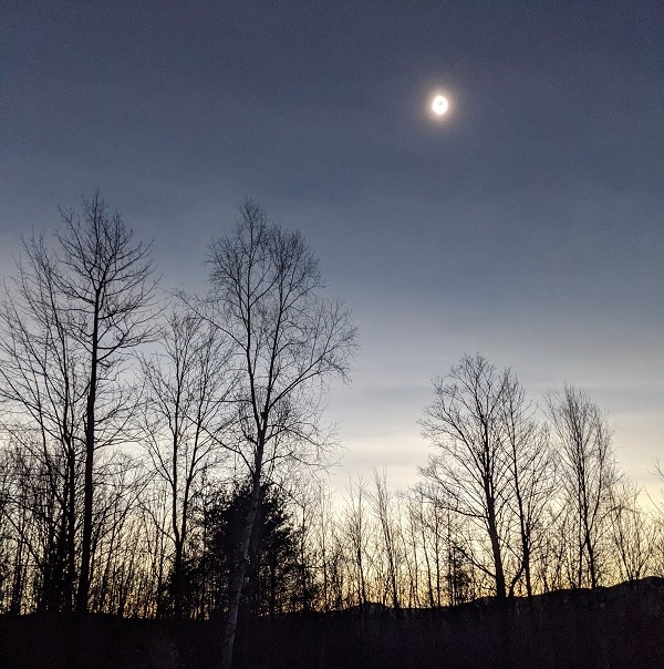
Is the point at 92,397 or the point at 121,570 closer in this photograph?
the point at 92,397

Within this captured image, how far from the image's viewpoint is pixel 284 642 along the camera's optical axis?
65.6 ft

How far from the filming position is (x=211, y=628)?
1822cm

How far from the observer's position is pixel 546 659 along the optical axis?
16.9 m

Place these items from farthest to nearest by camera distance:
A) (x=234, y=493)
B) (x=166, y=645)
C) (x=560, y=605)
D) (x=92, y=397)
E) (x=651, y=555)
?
(x=651, y=555)
(x=234, y=493)
(x=560, y=605)
(x=166, y=645)
(x=92, y=397)

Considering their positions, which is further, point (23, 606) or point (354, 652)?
point (354, 652)

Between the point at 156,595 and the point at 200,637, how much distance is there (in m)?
3.47

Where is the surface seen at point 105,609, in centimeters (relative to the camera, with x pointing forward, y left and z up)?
(1752, 825, -1002)

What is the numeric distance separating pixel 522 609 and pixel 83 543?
16469 millimetres

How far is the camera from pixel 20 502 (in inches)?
463

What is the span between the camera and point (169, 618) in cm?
1783

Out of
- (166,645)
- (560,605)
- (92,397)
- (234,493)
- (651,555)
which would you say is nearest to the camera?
(92,397)

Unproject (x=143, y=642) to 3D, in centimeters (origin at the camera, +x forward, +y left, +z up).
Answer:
(1491, 585, -956)

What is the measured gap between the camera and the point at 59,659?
11.2 m

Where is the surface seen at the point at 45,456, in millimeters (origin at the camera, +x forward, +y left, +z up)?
(11828, 7040, -3009)

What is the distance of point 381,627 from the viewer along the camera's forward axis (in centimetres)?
2283

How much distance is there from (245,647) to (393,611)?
12856mm

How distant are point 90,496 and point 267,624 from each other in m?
13.7

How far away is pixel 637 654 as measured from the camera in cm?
1625

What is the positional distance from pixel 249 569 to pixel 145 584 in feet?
17.1

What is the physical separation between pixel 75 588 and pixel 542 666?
50.4 ft

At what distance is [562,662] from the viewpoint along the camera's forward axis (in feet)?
54.8

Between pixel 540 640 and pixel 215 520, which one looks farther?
pixel 215 520
